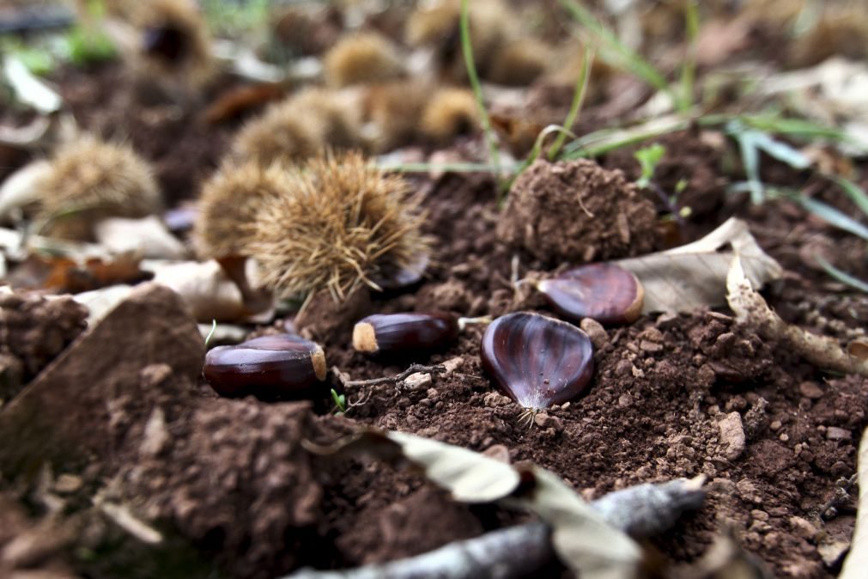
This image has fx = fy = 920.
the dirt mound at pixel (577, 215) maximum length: 4.2 centimetres
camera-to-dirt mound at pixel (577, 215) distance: 25.8 centimetres
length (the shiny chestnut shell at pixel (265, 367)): 2.9 centimetres
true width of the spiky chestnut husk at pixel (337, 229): 4.9 centimetres
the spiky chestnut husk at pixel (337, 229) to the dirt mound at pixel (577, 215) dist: 6.7 centimetres
